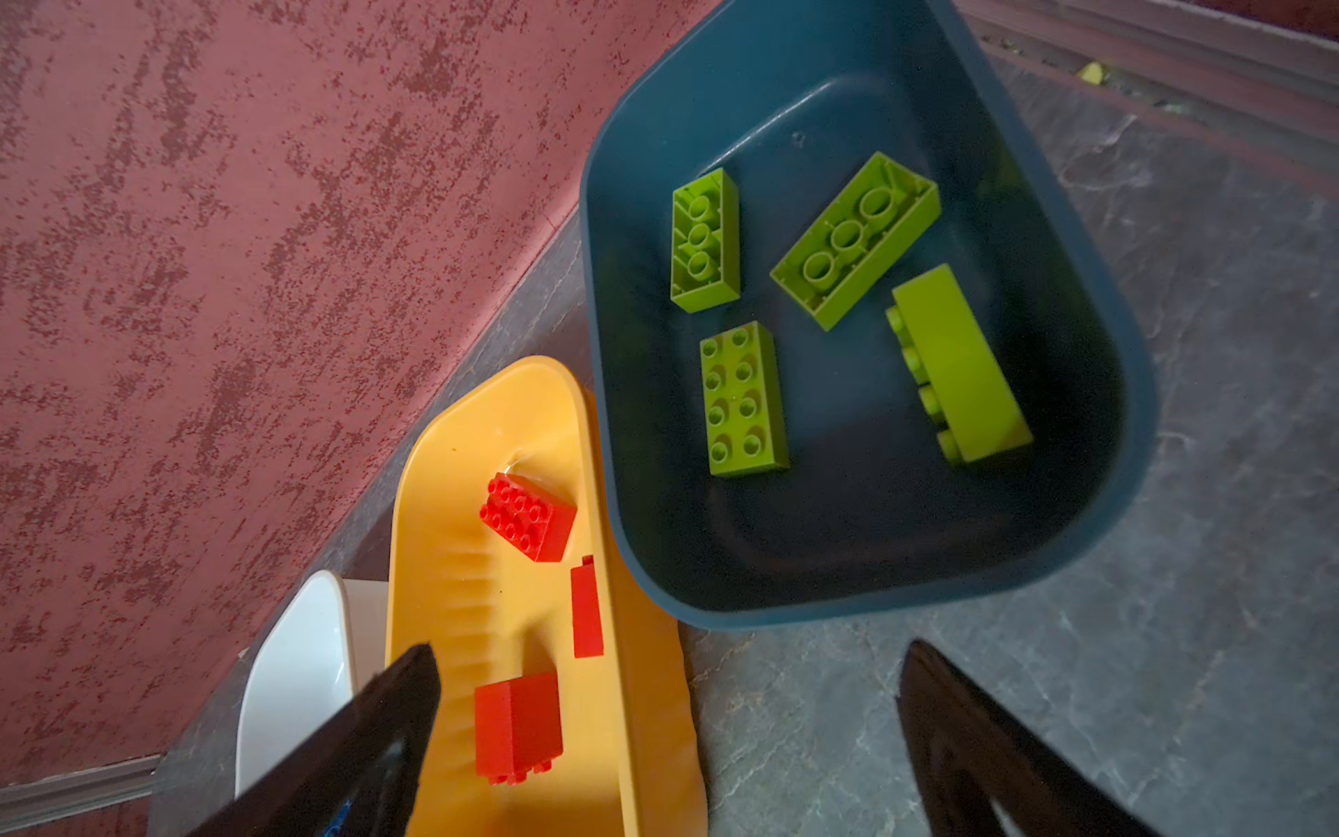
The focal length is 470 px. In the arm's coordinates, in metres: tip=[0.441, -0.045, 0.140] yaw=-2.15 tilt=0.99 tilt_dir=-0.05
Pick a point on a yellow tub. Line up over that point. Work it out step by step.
Yellow tub: pixel (481, 602)
Going straight down, the gripper lands at: (848, 628)
Offset right in the image ≈ -0.224 m
Offset up in the image ≈ 0.006 m
Image right, in the arm's axes = (cos(yaw), sin(yaw)) = (cos(-2.15), sin(-2.15)) = (-0.547, -0.837)
Image up, in the arm's axes = (-sin(yaw), cos(yaw)) = (0.837, -0.547)
Move = offset right * image right + offset up * image up = -0.224 * (-0.547, -0.837) + 0.006 * (0.837, -0.547) = (0.128, 0.184) m
Goal = tip + move = (0.441, -0.045) + (0.128, 0.184) = (0.569, 0.139) m
Distance to move = sqrt(0.128^2 + 0.184^2) = 0.224 m
Lined up before moving (within 0.02 m)? 0.224 >= 0.02, so no
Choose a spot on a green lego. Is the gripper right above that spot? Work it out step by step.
Green lego: pixel (881, 213)
Going straight down, the gripper lands at: (848, 628)
Offset right in the image ≈ 0.040 m
Offset up in the image ≈ 0.156 m
Image right, in the arm's axes = (cos(yaw), sin(yaw)) = (cos(-2.15), sin(-2.15)) = (-0.547, -0.837)
Image up, in the arm's axes = (-sin(yaw), cos(yaw)) = (0.837, -0.547)
Move = offset right * image right + offset up * image up = 0.040 * (-0.547, -0.837) + 0.156 * (0.837, -0.547) = (0.109, -0.119) m
Goal = tip + move = (0.441, -0.045) + (0.109, -0.119) = (0.550, -0.164) m
Distance to move = sqrt(0.109^2 + (-0.119)^2) = 0.161 m
Lined up (within 0.02 m)? 0.161 >= 0.02, so no
